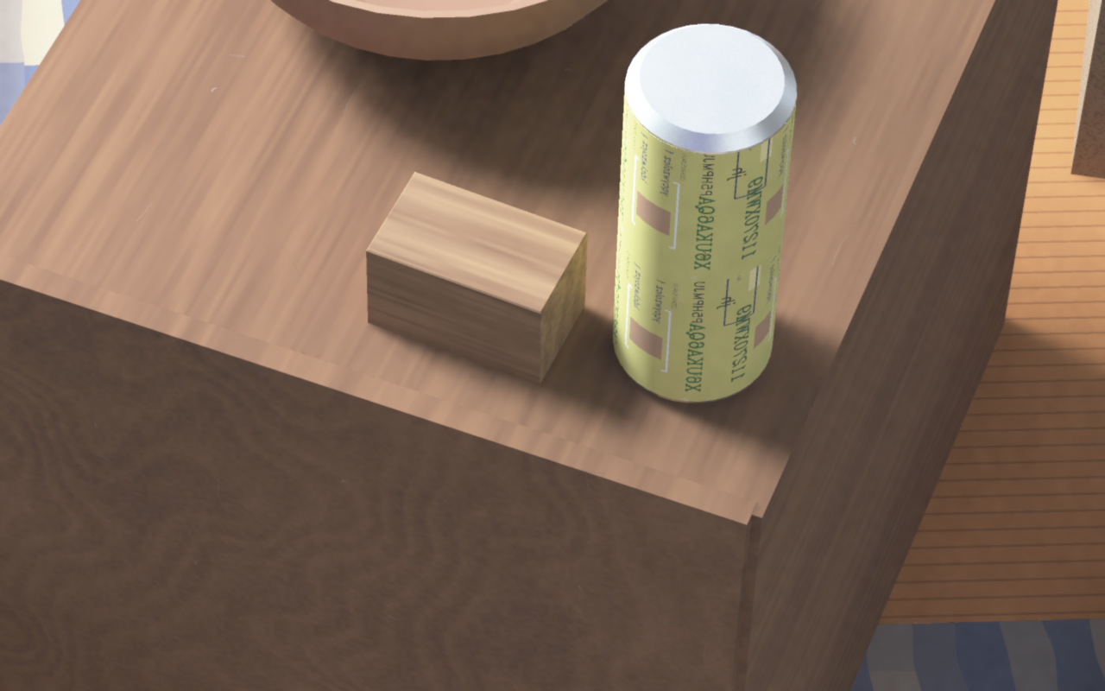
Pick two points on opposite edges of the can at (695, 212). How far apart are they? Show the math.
Real size ≈ 5.2 cm
Opposite edges: (619, 209), (784, 217)
Apparent size = sqrt((784 - 619)^2 + (217 - 209)^2) = 165 px
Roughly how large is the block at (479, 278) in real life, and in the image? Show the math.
Real size ≈ 7.5 cm
Opposite edges: (373, 239), (579, 315)
Apparent size = sqrt((579 - 373)^2 + (315 - 239)^2) = 220 px
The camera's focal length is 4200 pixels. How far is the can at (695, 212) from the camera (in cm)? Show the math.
Depth = focal length * real size / apparent size = 4200 * 5.2 / 165 = 132.4 cm
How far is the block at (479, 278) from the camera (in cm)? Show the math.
Depth = focal length * real size / apparent size = 4200 * 7.5 / 220 = 143.2 cm
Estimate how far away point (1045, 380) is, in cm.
181.2
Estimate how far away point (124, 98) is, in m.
1.46
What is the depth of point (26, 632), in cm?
158.2
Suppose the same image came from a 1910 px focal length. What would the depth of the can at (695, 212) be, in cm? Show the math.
Depth = focal length * real size / apparent size = 1910 * 5.2 / 165 = 60.2 cm
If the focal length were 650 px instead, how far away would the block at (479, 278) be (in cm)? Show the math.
Depth = focal length * real size / apparent size = 650 * 7.5 / 220 = 22.2 cm
